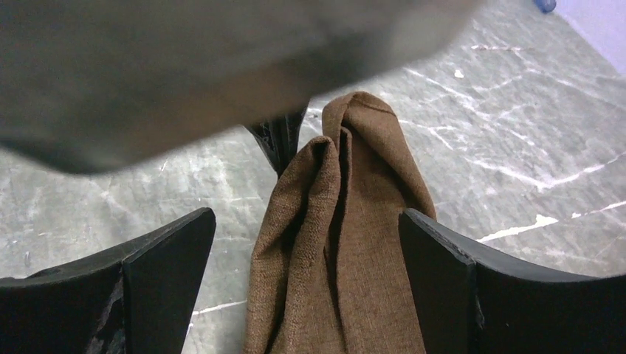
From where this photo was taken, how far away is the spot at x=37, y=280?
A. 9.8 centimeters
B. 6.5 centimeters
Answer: B.
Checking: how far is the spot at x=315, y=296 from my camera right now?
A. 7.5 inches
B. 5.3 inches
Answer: A.
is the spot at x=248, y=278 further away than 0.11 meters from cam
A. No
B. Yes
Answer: B.
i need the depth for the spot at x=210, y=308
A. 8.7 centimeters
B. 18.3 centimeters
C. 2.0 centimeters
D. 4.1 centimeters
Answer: B.
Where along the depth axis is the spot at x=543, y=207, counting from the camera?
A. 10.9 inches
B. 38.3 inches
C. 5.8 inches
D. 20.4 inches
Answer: A.
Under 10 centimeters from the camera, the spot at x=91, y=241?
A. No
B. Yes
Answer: A.
